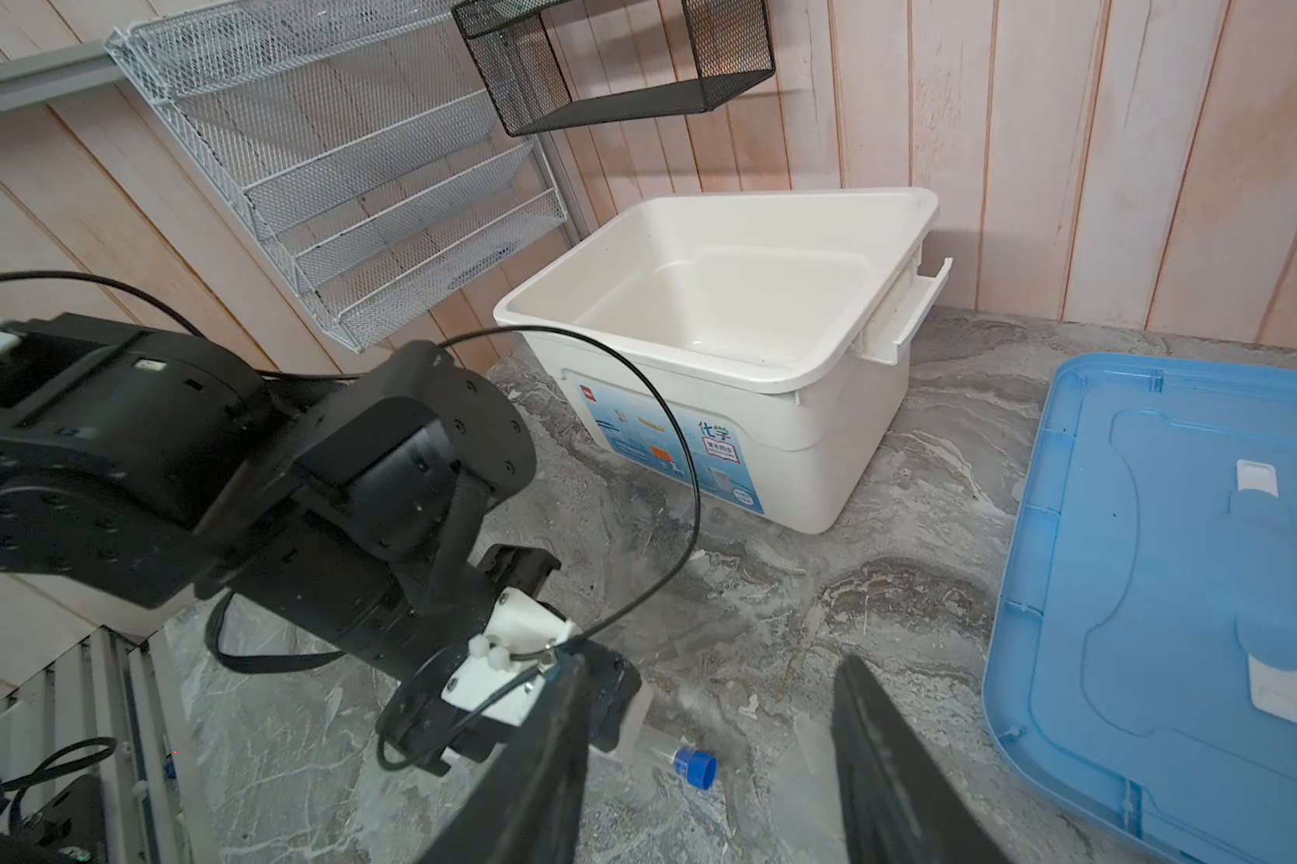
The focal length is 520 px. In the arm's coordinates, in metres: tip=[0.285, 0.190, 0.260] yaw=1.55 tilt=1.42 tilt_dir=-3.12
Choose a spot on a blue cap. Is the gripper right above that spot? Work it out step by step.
Blue cap: pixel (696, 764)
Where the gripper would land: below the picture
Error right in the picture ≈ -0.068 m
Error up in the picture ≈ 0.074 m
Picture right, in the arm's axes = (cos(yaw), sin(yaw)) = (cos(1.55), sin(1.55)) = (0.021, 1.000)
Picture up, in the arm's axes = (-sin(yaw), cos(yaw)) = (-1.000, 0.021)
Move = error right · picture right + error up · picture up = -0.068 · (0.021, 1.000) + 0.074 · (-1.000, 0.021) = (-0.075, -0.066) m
New position = tip + move = (0.285, 0.190) + (-0.075, -0.066) = (0.210, 0.124) m
Distance to move = √((-0.075)² + (-0.066)²) = 0.100 m
Lined up (within 0.02 m)? 0.100 ≥ 0.02, so no
